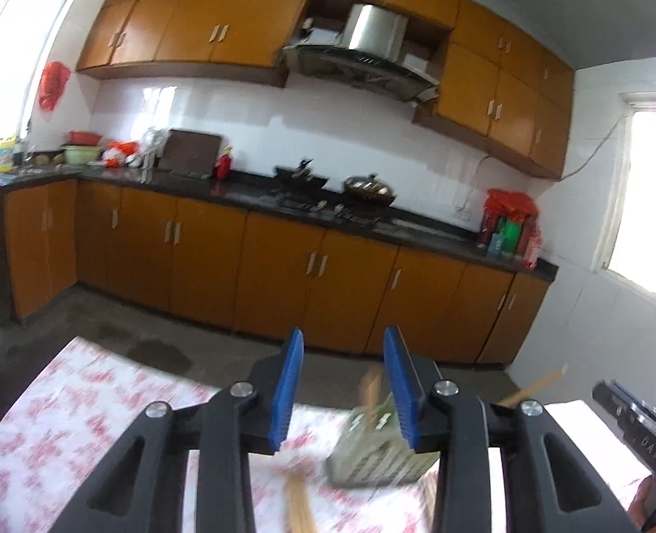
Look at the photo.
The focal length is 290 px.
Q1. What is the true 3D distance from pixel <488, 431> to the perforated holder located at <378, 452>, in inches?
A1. 9.4 inches or so.

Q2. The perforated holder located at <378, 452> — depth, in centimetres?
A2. About 25.4 centimetres.

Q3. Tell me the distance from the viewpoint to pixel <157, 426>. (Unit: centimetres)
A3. Roughly 6.3 centimetres.

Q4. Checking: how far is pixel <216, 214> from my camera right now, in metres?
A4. I'd estimate 1.303 metres.

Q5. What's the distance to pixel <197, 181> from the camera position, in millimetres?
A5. 1502 millimetres from the camera.

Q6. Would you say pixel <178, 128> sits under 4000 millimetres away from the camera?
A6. Yes

